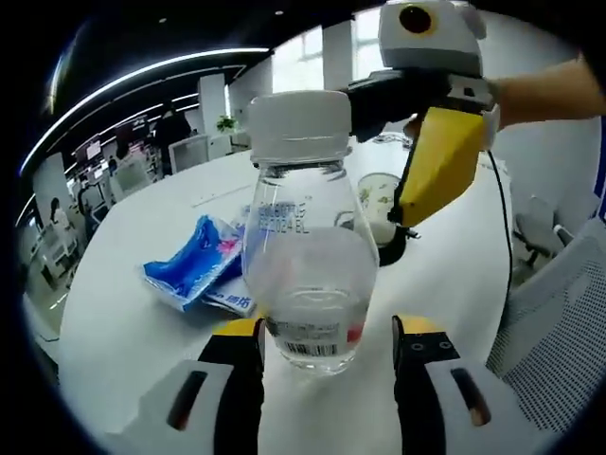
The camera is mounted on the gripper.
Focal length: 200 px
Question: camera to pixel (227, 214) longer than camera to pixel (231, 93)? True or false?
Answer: False

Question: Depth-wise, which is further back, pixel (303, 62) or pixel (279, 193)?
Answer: pixel (303, 62)

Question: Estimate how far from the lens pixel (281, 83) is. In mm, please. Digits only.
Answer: 3346

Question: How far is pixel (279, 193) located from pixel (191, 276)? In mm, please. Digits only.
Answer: 185

